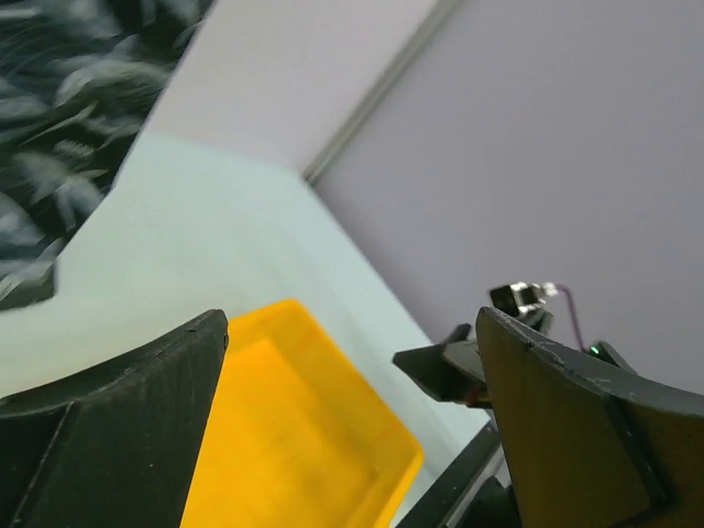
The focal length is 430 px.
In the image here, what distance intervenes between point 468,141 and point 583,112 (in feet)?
0.730

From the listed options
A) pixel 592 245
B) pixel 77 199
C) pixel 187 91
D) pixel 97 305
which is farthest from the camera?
pixel 592 245

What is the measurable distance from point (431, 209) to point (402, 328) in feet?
0.940

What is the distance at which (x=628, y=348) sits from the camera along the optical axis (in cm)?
78.8

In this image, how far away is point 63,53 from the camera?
27.5 centimetres

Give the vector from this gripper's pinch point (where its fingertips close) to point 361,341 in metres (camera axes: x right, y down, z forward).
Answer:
(0.011, 0.103, 0.550)

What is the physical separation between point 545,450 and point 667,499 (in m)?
0.035

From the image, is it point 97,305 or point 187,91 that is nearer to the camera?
point 97,305

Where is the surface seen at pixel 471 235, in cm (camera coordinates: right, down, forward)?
(24.6, -6.7, 91.4)

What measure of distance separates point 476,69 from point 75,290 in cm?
84.8

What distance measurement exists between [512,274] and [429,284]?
17.6 cm

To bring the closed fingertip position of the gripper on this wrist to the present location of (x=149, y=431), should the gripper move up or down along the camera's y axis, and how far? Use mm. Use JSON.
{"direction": "down", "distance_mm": 19}

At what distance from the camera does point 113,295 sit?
0.442 meters

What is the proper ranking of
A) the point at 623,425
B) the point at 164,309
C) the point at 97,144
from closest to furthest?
the point at 623,425 < the point at 97,144 < the point at 164,309

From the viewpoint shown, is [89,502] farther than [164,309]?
No

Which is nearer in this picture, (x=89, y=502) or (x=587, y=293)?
(x=89, y=502)

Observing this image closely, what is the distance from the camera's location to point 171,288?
50.3 cm

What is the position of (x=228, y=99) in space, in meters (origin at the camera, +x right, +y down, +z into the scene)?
(-0.233, -0.307, 0.781)

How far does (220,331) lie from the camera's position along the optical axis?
0.470 ft

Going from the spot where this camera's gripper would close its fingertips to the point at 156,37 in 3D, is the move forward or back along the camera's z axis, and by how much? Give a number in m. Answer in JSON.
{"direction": "forward", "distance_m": 0.144}

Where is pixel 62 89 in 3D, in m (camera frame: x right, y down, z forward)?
(-0.202, -0.122, 0.293)

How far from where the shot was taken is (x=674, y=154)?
75.1 centimetres

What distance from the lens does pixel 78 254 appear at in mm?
448

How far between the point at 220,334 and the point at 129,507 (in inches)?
2.47

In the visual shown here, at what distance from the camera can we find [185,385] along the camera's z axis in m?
0.113

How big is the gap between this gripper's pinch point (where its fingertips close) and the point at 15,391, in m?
0.317

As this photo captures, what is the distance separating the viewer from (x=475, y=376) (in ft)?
1.248
